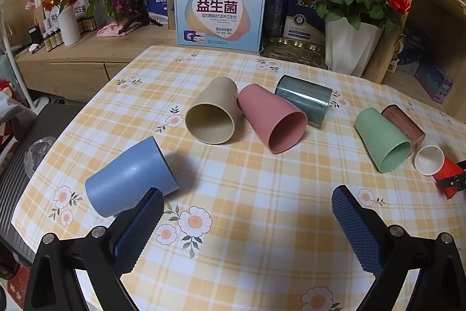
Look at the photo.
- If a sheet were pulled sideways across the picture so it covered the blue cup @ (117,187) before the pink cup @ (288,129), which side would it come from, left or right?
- Left
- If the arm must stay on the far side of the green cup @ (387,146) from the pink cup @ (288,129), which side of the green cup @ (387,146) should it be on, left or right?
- Right
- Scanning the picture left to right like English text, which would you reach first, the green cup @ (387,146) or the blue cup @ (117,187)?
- The blue cup
